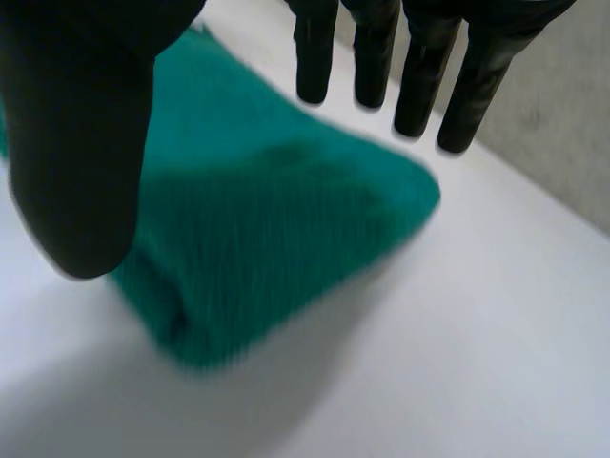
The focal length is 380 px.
the camera and pixel (360, 326) more than 0.4 m apart?
Options: Yes | No
No
the camera and pixel (317, 309) more than 0.5 m apart?
Options: Yes | No
No
the camera and pixel (470, 154) more than 0.4 m apart?
Options: No | Yes
Yes
